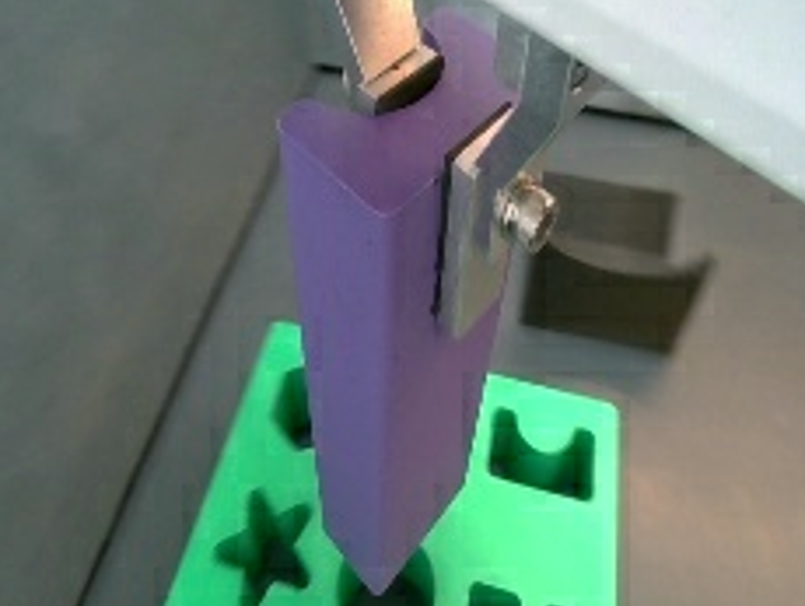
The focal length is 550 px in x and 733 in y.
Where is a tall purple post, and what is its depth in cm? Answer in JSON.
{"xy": [393, 401], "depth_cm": 15.5}
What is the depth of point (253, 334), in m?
0.436
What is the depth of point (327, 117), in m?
0.128
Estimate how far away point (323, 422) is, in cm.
18.7
